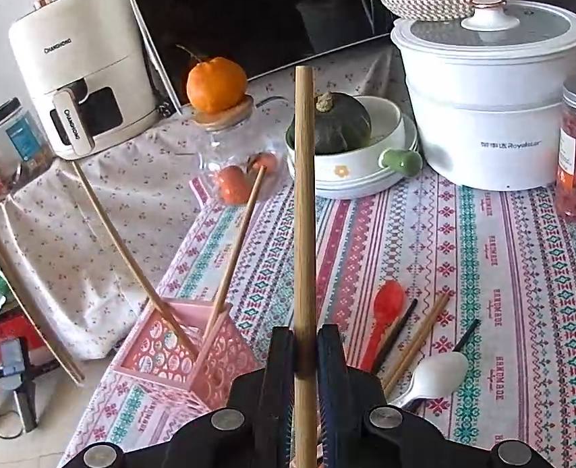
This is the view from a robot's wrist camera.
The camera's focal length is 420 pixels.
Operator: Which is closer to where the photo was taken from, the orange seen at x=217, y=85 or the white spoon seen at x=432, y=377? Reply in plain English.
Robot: For the orange seen at x=217, y=85 versus the white spoon seen at x=432, y=377, closer to the camera is the white spoon.
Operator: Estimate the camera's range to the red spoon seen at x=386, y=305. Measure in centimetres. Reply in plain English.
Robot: The red spoon seen at x=386, y=305 has a depth from the camera of 36.7 cm.
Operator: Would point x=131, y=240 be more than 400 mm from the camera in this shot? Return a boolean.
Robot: True
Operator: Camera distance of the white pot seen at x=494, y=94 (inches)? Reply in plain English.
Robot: The camera is separated from the white pot seen at x=494, y=94 by 13.4 in.
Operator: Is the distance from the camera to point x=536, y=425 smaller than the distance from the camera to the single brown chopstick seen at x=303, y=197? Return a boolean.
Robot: False
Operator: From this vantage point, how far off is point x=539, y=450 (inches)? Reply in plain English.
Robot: In camera coordinates, point x=539, y=450 has a depth of 8.9 in.
